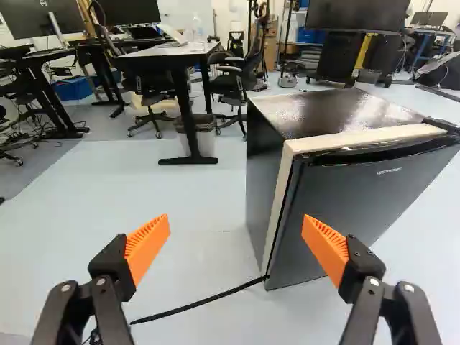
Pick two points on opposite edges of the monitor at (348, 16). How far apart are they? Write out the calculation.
Actual size ≈ 159.5 cm
Opposite edges: (306, 16), (404, 16)
Size in the image = 404 - 306 = 98 px
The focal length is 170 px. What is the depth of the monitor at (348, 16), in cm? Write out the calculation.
Distance = focal length * actual size / size in the image = 170 * 159.5 / 98 = 276.7 cm
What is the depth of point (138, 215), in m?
1.19
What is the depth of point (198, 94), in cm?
333.3
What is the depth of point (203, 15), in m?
3.69
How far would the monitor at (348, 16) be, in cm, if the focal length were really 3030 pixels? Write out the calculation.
Distance = focal length * actual size / size in the image = 3030 * 159.5 / 98 = 4931.5 cm
